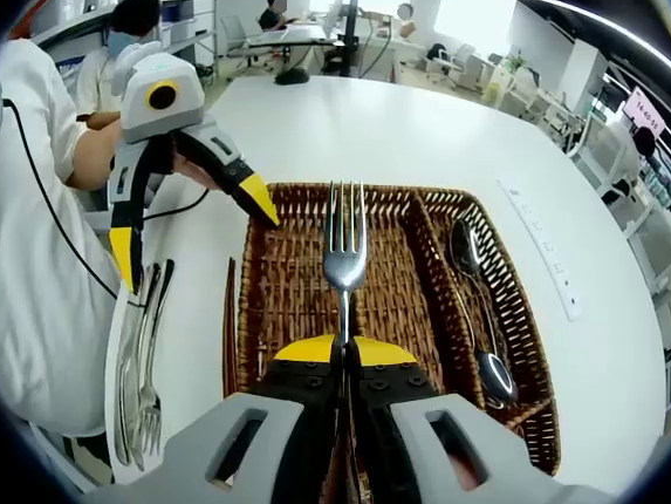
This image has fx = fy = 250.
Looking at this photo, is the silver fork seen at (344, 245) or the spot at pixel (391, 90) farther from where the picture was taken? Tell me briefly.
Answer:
The spot at pixel (391, 90) is the more distant one.
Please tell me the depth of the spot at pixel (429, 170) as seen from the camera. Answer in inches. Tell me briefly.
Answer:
14.4 inches, roughly.
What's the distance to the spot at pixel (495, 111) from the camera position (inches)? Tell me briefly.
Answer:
The spot at pixel (495, 111) sits about 25.6 inches away.
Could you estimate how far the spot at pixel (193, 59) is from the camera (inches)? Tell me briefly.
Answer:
76.5 inches.
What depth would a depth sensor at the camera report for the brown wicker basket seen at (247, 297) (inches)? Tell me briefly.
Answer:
Looks like 6.8 inches.
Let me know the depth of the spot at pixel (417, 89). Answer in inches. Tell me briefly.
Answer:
Approximately 24.4 inches.
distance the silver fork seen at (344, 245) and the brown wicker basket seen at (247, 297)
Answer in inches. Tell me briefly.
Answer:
Roughly 3.2 inches.
